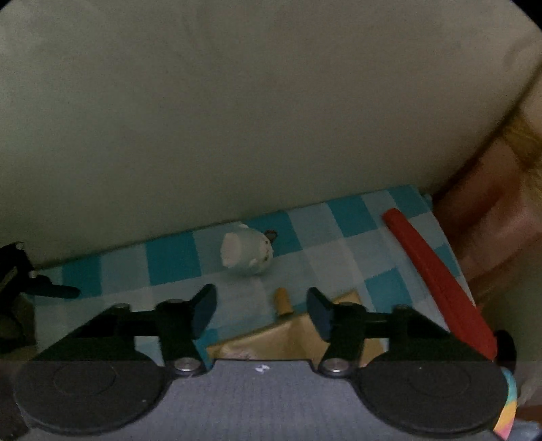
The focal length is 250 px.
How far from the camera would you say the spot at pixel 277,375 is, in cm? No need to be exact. 6 centimetres.
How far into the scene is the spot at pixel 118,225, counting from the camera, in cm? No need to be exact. 22 centimetres.
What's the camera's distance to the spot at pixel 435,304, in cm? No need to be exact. 26 centimetres.
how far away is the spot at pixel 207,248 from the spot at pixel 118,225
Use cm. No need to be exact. 10 centimetres.
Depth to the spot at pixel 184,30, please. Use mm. 94 millimetres.
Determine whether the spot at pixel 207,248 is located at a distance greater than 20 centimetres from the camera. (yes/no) Yes.
